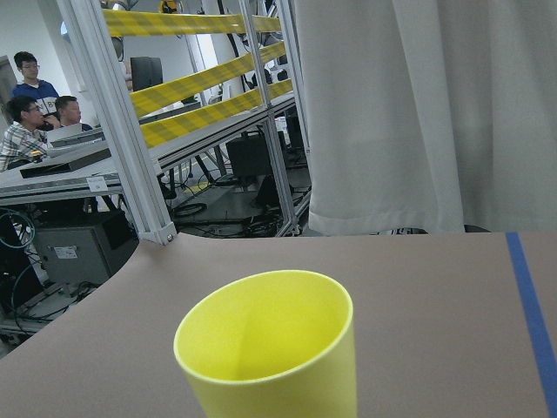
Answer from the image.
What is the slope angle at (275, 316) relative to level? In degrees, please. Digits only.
82
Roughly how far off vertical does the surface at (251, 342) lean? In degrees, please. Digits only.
7
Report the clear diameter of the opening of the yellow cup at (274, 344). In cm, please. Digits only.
7.2
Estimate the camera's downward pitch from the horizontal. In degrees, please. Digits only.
18
